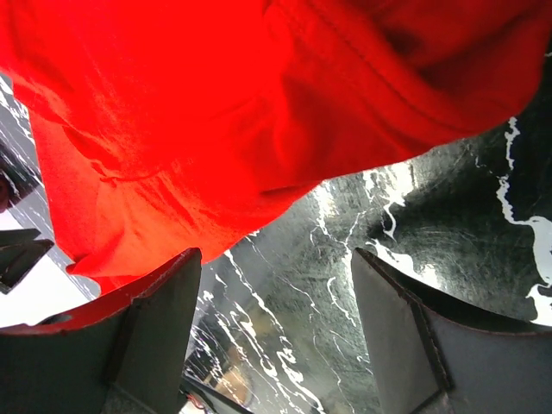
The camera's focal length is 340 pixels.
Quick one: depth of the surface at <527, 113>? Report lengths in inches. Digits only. 3.5
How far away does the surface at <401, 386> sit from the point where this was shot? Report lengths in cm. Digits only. 9.0
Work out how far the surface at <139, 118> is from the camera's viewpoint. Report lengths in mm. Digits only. 179
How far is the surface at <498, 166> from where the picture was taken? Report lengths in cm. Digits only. 10.1
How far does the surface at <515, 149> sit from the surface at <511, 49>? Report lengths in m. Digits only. 0.031
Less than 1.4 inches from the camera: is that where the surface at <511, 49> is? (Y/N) N
